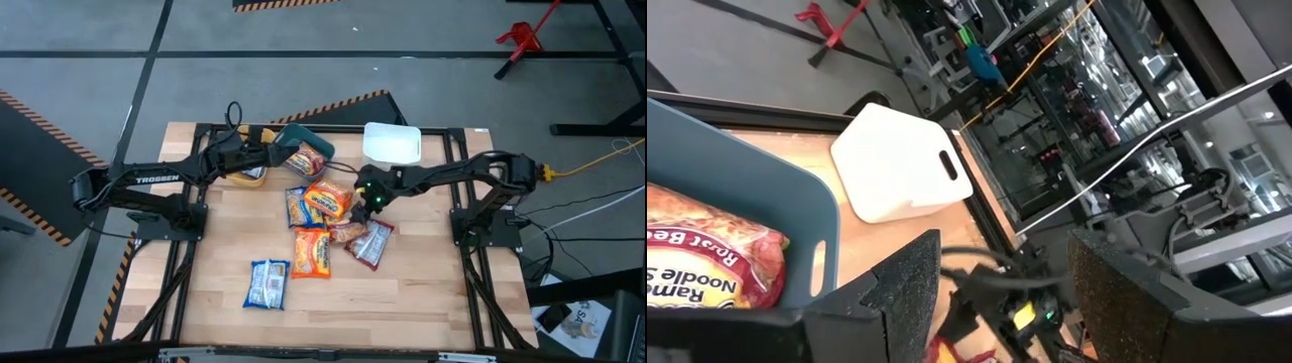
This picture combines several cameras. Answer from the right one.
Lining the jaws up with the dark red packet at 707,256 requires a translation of eighteen centimetres left and six centimetres down.
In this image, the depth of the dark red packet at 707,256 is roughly twenty-one centimetres.
